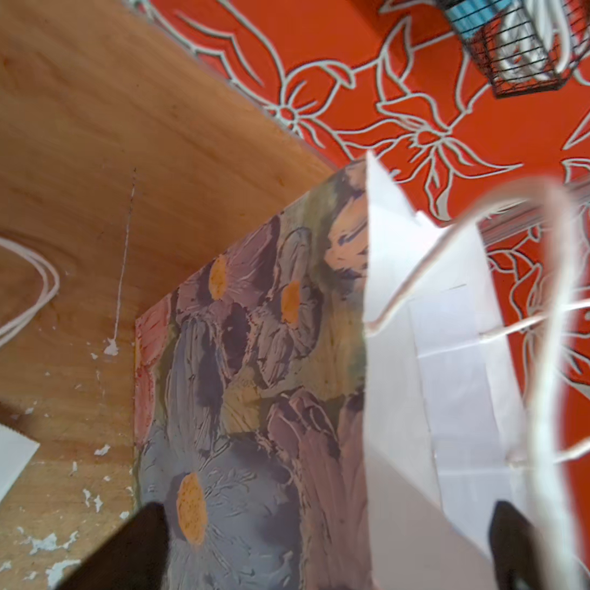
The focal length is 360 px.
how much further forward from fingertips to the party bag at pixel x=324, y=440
Around 4.2 centimetres

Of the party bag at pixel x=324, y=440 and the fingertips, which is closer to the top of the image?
The party bag at pixel x=324, y=440

